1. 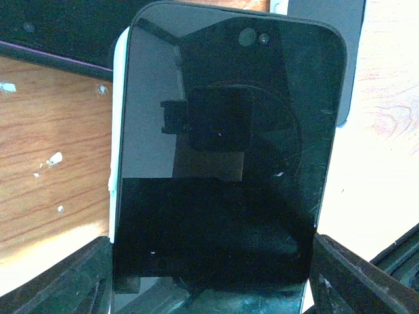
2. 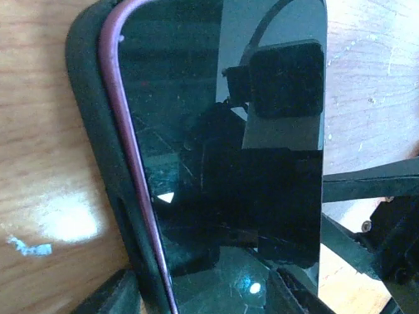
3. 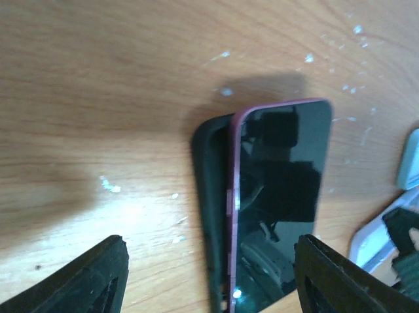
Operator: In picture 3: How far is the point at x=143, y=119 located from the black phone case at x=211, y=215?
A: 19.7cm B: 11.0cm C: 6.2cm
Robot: C: 6.2cm
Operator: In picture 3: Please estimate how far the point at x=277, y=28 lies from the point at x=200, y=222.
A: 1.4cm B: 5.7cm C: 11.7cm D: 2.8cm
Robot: C: 11.7cm
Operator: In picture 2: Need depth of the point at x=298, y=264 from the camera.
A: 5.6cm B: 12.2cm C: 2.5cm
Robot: B: 12.2cm
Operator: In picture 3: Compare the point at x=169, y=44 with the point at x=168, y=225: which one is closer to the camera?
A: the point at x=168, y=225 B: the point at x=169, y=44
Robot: B: the point at x=169, y=44
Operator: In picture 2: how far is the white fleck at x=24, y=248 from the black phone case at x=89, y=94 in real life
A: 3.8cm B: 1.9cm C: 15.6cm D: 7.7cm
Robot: A: 3.8cm
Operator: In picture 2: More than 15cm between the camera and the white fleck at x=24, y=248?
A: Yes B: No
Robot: B: No
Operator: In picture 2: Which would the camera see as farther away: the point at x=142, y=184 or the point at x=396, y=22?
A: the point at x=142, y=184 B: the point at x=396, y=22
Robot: B: the point at x=396, y=22
